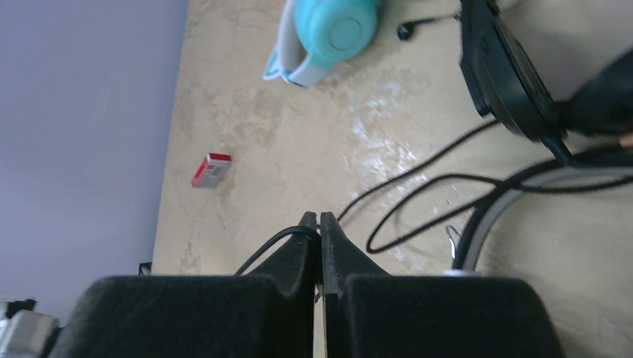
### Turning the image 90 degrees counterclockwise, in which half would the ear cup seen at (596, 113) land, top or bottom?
Top

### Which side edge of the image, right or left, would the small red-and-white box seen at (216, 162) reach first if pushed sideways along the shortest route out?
Left

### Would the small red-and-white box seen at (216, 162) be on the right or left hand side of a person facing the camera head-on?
Right

